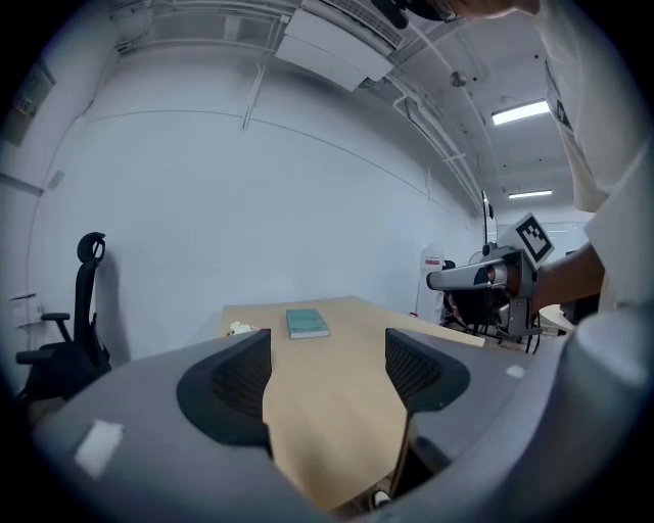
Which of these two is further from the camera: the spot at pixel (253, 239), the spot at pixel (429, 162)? the spot at pixel (429, 162)
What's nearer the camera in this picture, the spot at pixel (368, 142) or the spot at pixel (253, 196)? the spot at pixel (253, 196)
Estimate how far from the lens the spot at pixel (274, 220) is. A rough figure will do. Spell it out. one thousand seven millimetres
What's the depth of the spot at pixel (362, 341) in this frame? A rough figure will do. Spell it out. five hundred seventy-four millimetres
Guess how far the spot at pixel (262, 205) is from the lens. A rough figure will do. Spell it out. nine hundred fifty-eight millimetres
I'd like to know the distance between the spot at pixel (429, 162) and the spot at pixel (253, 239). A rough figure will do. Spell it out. three thousand fourteen millimetres
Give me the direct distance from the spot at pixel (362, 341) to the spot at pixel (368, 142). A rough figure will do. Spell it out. one thousand eight hundred fifty-seven millimetres
